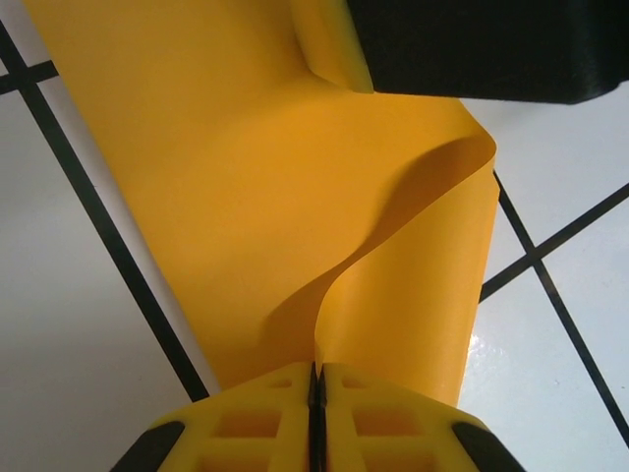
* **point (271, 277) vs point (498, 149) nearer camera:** Point (271, 277)
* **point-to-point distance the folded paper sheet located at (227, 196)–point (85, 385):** 2.1 inches
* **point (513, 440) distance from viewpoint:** 4.3 inches
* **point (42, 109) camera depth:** 3.4 inches
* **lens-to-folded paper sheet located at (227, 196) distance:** 3.7 inches
